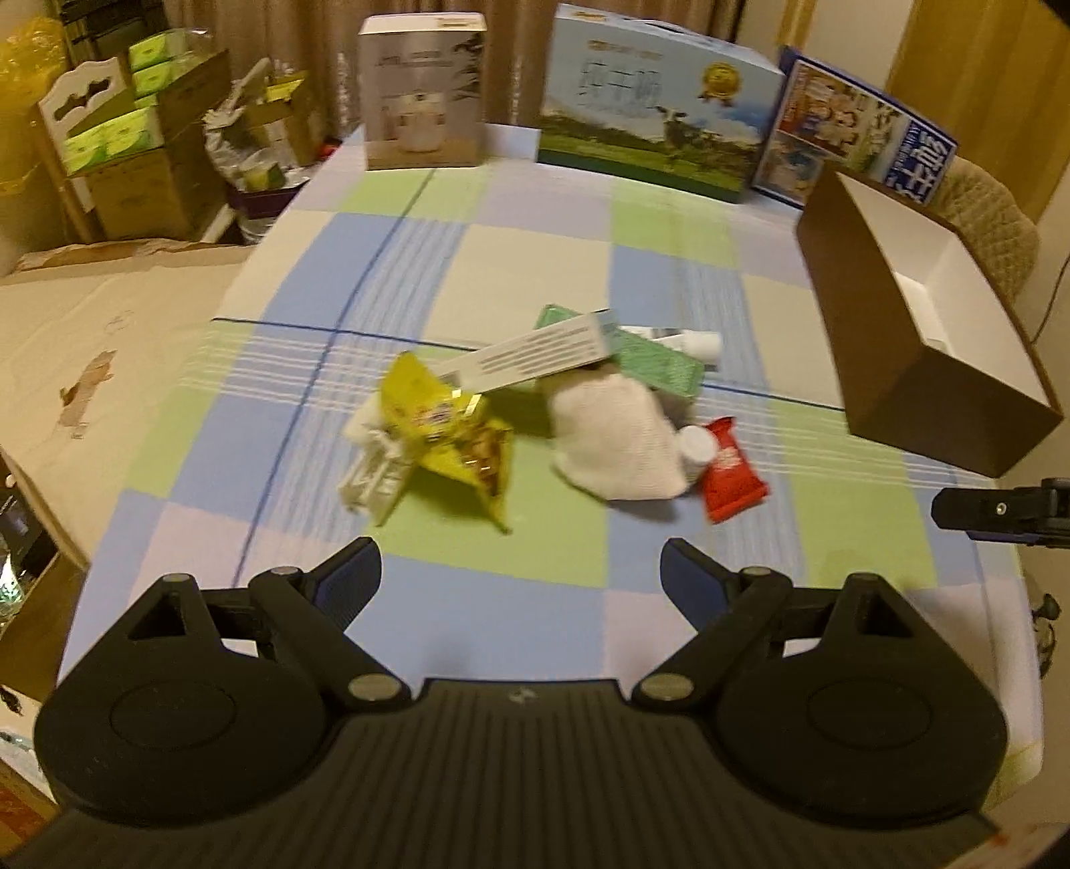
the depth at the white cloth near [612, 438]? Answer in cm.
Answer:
Approx. 28.3 centimetres.
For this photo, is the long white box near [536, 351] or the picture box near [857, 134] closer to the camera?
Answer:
The long white box.
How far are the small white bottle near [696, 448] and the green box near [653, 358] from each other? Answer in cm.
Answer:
Approx. 6.6 centimetres.
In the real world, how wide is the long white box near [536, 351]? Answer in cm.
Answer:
Approx. 2.6 centimetres.
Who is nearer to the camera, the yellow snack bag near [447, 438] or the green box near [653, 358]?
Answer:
The yellow snack bag.
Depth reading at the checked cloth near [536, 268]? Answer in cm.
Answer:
Approx. 44.4 centimetres.
